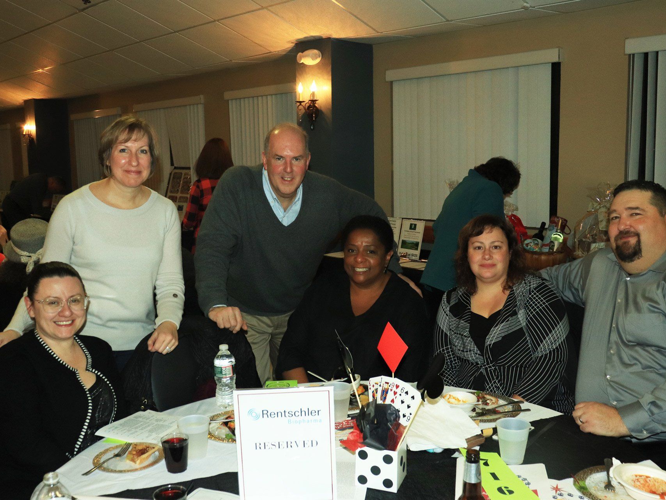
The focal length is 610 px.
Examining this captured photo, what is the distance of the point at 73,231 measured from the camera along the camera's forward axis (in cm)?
224

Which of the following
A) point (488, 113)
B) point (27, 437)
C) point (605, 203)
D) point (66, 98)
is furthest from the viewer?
point (66, 98)

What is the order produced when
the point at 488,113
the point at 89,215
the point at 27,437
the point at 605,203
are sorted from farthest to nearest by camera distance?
1. the point at 488,113
2. the point at 605,203
3. the point at 89,215
4. the point at 27,437

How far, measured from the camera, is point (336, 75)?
19.6 feet

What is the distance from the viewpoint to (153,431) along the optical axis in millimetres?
1710

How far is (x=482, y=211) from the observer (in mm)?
4107

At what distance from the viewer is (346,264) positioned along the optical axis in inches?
101

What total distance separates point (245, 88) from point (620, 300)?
6.11 m

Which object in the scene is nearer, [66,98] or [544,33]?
[544,33]

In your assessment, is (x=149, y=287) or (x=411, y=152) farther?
(x=411, y=152)

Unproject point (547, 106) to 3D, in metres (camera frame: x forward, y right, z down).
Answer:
(4.90, 1.71, -1.14)

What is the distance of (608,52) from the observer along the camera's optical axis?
14.8 ft

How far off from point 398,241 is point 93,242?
11.7 ft

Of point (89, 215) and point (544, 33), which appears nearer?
point (89, 215)

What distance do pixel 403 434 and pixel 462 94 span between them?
4585 mm

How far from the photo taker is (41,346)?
73.3 inches

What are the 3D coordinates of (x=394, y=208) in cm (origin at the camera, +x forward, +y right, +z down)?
(626, 63, -42)

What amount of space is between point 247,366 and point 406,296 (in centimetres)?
72

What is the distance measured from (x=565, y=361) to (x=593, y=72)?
10.2 feet

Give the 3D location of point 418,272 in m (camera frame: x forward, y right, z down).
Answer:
(4.78, 0.67, 0.18)

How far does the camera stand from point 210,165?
5.22 metres

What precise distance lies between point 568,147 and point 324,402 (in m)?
4.15

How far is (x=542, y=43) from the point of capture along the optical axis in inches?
191
